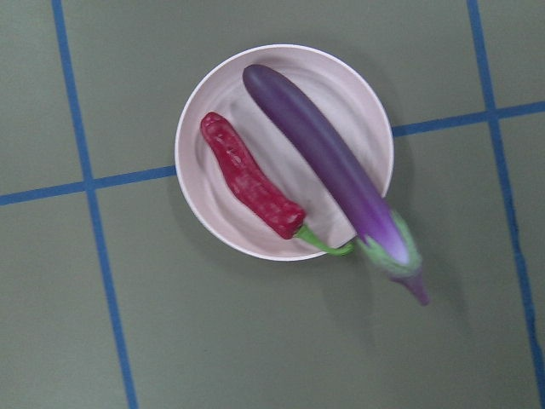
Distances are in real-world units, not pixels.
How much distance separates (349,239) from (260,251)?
0.280 feet

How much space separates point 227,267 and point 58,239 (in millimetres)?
177

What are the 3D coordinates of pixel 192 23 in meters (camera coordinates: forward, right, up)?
(0.394, -0.079, 0.182)

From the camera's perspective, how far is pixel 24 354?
410 millimetres

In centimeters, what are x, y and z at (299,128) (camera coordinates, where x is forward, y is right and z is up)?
(34.0, 2.3, 6.7)

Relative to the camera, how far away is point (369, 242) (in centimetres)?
32.1

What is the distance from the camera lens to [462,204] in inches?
15.23

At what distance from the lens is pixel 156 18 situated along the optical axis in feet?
1.298

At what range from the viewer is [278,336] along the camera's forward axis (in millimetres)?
398

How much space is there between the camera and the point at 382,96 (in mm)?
386

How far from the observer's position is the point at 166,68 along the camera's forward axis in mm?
396

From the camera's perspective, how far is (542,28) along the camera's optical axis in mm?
379

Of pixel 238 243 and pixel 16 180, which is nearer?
pixel 238 243

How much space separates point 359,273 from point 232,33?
0.269 meters

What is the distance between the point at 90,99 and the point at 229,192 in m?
0.173

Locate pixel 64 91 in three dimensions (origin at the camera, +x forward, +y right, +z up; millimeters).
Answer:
(402, -212, 117)

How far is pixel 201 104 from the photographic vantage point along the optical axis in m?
0.373

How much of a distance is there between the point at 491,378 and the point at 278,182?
287 mm

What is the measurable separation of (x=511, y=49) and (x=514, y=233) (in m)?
0.179
